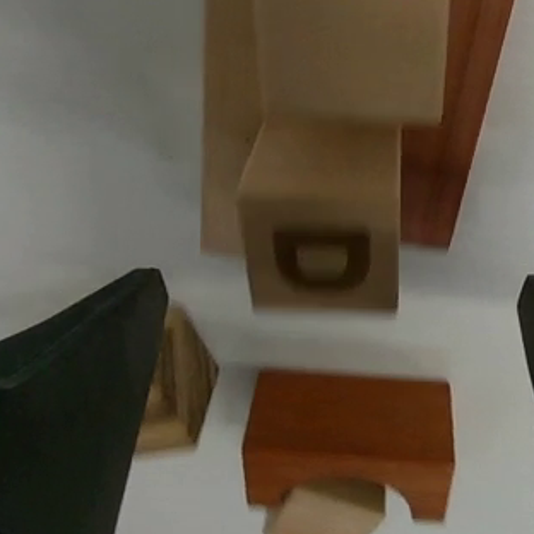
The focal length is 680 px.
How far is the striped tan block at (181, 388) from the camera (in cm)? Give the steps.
Actual span: about 3.4 cm
Endpoints: (167, 450), (195, 330)
Span in pixels = sqrt((195 - 167)^2 + (450 - 330)^2) = 123 px
Depth = focal length * actual span / span in pixels = 680 * 3.4 / 123 = 18.8 cm
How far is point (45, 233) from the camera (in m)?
0.19
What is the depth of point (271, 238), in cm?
12.7
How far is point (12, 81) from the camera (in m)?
0.16
